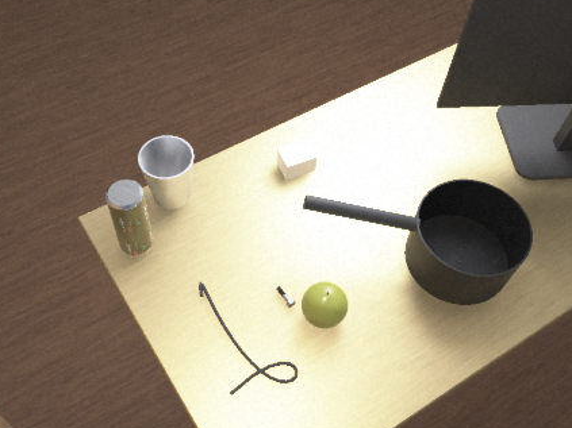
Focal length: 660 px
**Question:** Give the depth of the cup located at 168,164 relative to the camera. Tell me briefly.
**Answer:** Approximately 1068 millimeters.

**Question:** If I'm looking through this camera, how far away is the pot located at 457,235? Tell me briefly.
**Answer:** Close to 1066 millimeters.

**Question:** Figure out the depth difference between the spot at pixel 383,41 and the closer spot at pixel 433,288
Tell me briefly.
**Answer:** The spot at pixel 383,41 is farther by 1598 millimeters.

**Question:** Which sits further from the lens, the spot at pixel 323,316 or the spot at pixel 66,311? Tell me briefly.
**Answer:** The spot at pixel 66,311 is farther.

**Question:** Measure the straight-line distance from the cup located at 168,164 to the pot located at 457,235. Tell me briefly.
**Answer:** It comes to 482 millimeters.

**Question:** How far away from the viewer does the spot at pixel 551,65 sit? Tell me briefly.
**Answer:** 1027 millimeters or so.

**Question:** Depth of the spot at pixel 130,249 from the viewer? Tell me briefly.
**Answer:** Maybe 996 millimeters.

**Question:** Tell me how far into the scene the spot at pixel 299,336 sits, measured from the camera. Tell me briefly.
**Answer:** Around 957 millimeters.

